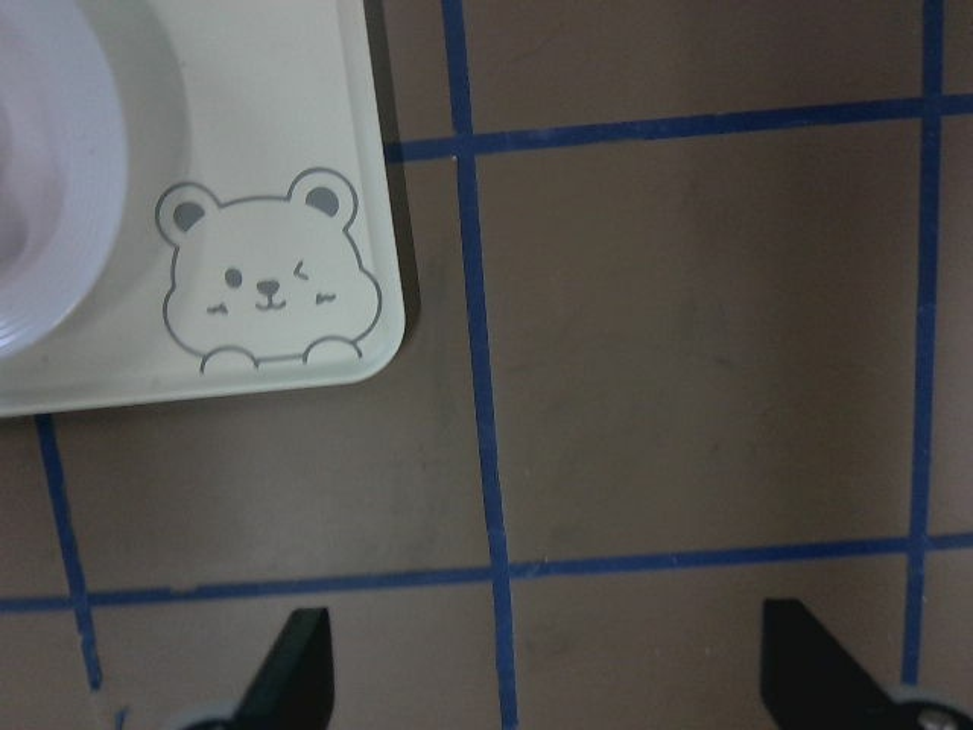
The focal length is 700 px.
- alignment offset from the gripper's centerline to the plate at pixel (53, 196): Left by 237 millimetres, up by 126 millimetres.
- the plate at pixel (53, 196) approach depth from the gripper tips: 213 millimetres.
